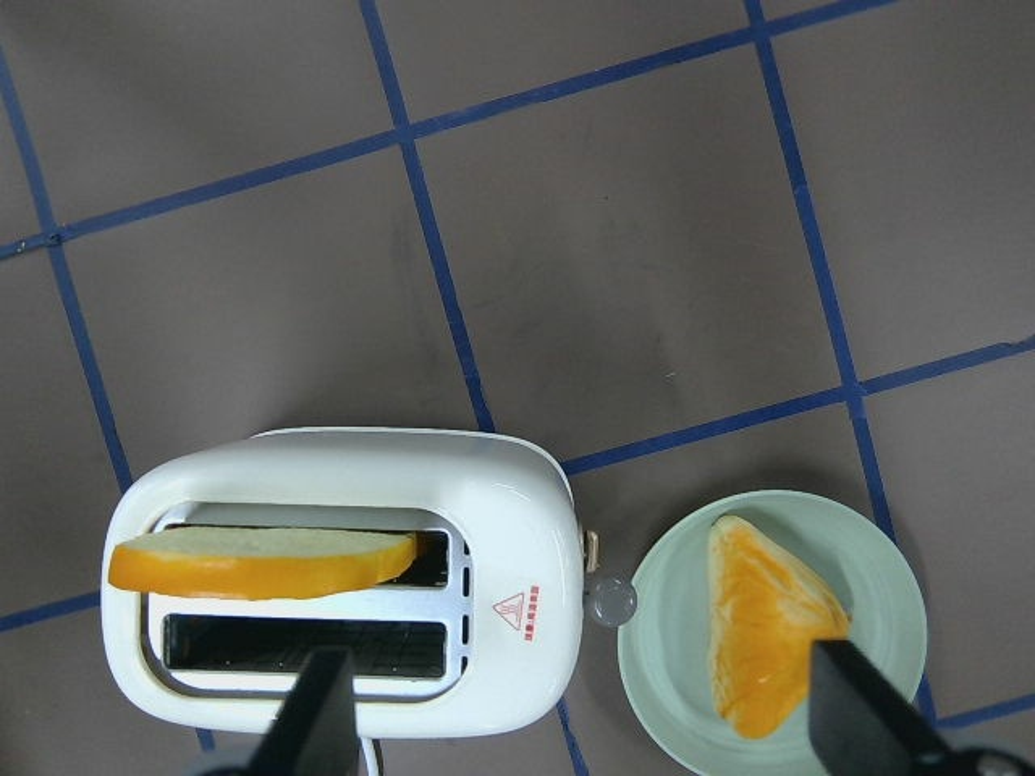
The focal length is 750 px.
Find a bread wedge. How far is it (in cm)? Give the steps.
Location: (773, 605)
Opposite edges: (710, 677), (797, 560)
Size in pixels = √((797 - 710)² + (677 - 560)²) = 146 px
Real size ≈ 9.2 cm
Distance from the camera = focal length × real size / size in pixels = 750 × 9.2 / 146 = 47.3 cm
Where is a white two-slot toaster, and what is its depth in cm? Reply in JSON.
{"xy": [464, 642], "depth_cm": 34.6}
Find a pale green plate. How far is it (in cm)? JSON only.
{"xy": [663, 645], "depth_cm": 50.5}
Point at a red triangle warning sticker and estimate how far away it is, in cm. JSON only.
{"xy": [511, 607], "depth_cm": 33.9}
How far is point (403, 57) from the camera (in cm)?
48.5
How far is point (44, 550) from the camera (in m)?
0.513
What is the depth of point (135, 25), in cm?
48.7
